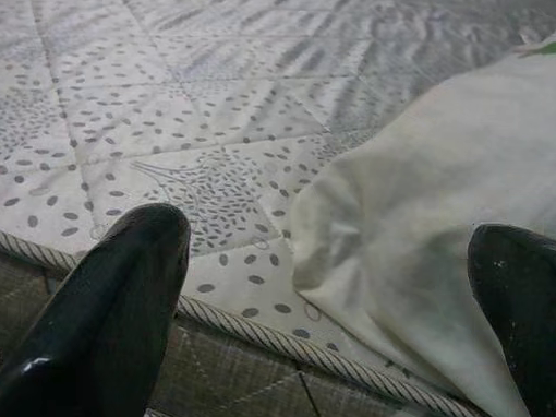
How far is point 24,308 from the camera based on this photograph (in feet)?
0.789

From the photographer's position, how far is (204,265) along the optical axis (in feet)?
0.817

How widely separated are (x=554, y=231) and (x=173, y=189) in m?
0.215

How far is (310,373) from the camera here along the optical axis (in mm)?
217

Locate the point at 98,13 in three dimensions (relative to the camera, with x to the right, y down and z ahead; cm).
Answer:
(-19.1, -20.8, 48.6)

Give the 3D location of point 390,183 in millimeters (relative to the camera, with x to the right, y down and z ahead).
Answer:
(55, -12, 216)

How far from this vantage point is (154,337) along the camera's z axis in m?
0.083

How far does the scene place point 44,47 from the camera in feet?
1.338

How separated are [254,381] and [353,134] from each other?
23.2 cm

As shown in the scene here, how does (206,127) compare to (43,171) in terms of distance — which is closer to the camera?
(43,171)

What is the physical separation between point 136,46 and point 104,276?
42.3 centimetres

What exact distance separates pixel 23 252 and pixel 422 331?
204 mm

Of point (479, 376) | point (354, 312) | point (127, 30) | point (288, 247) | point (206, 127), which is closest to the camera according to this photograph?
point (479, 376)

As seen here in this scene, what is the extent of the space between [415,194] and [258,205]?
0.116m

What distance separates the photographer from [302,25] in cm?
56.7

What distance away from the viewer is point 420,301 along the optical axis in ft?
0.665

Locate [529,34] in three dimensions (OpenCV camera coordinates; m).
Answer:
(0.436, -0.302, 0.747)

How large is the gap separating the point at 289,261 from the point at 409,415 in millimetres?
102

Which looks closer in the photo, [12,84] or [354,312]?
[354,312]

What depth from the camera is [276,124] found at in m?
0.372

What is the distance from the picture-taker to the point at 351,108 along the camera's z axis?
1.374ft

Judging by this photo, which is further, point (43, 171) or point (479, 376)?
point (43, 171)

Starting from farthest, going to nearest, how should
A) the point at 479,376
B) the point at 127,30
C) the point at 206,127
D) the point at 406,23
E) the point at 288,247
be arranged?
the point at 406,23 > the point at 127,30 > the point at 206,127 > the point at 288,247 > the point at 479,376
